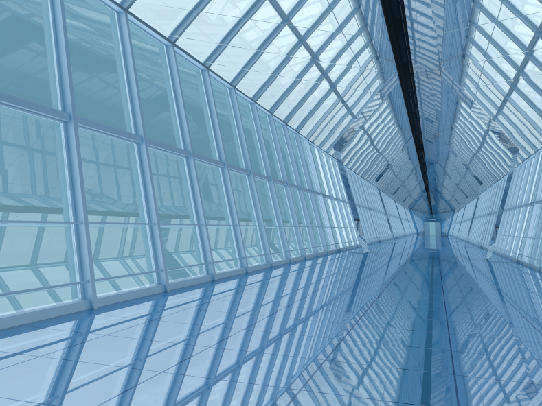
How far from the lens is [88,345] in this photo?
17.5ft

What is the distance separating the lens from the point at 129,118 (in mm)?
38079

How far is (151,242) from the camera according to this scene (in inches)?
364

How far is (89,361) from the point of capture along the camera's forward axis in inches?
190

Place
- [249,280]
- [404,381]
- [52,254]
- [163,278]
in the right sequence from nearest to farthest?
1. [404,381]
2. [163,278]
3. [249,280]
4. [52,254]

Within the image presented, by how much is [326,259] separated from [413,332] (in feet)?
40.7

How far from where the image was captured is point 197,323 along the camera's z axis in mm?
6692

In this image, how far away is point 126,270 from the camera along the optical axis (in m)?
35.6

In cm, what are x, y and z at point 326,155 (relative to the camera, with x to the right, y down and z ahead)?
(239, -203, 2537)

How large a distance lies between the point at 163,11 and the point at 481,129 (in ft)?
36.6

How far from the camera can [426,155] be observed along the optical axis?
21.1m

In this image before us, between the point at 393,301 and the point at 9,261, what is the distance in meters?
39.0

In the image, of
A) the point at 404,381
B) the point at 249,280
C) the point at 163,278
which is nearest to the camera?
the point at 404,381

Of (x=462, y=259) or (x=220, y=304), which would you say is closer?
(x=220, y=304)

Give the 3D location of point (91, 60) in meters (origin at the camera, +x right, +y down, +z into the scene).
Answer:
(-13.46, -10.42, 42.26)

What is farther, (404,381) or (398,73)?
(398,73)

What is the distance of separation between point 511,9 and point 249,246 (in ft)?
75.0

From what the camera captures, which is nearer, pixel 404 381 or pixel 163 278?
pixel 404 381

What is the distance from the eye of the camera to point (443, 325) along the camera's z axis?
7.43 m

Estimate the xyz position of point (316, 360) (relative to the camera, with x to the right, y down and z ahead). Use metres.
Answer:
(0.37, 1.23, 5.27)

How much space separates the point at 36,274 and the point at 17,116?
1201cm

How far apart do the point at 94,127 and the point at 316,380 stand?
4.94 metres

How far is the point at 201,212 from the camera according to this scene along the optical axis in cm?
1125
